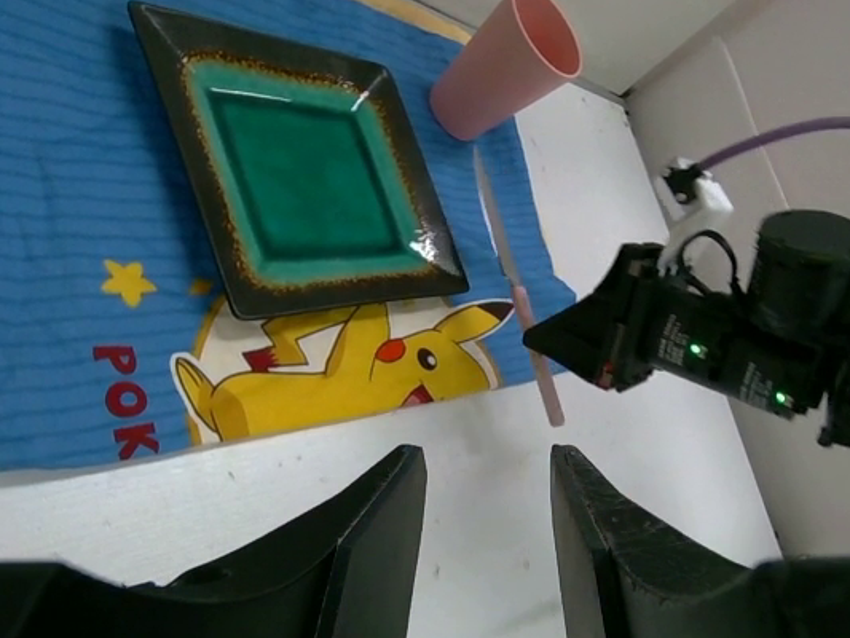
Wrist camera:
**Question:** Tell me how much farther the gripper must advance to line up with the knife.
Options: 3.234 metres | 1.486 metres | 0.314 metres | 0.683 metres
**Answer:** 0.314 metres

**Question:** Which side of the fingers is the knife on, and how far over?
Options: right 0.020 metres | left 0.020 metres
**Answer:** right 0.020 metres

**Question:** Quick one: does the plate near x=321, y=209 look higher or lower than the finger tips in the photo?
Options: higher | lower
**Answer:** higher

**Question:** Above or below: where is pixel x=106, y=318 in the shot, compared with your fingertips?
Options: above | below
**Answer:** above

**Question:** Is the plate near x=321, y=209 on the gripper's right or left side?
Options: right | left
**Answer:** left

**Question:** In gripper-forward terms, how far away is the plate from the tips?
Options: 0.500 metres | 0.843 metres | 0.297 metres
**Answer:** 0.297 metres

